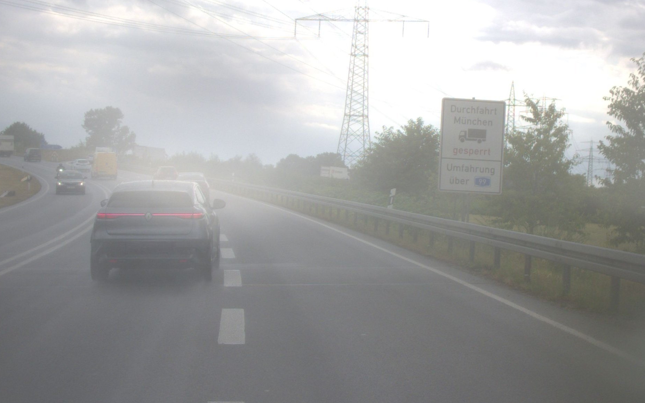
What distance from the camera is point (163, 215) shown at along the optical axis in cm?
1601

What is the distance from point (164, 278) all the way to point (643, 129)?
1565 centimetres

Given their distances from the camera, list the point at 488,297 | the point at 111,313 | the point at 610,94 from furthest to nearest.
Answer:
the point at 610,94, the point at 488,297, the point at 111,313

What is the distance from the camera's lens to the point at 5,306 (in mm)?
14256

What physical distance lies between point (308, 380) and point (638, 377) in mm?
2679

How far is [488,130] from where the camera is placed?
96.4 ft

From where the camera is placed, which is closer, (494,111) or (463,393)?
(463,393)

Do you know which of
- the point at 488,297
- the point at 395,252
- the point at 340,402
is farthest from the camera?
the point at 395,252

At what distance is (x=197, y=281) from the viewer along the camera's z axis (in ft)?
52.7

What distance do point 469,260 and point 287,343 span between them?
12010mm

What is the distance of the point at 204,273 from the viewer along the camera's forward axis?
16.2m

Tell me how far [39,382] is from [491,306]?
283 inches

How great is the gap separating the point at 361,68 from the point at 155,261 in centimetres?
1429

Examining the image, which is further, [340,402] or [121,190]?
[121,190]

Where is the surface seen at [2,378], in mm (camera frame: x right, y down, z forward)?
(-2459, 1355, 9182)

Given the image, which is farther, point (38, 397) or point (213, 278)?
point (213, 278)

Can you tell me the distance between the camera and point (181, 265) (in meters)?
16.1

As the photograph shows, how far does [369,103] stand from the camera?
96.6 ft

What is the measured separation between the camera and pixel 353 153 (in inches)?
1165

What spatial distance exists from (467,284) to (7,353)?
8706mm

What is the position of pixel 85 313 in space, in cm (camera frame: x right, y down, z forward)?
(-274, 129, 1377)

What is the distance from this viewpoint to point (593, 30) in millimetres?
28789

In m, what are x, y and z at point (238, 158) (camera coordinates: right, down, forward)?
(-1.13, -0.58, 16.06)
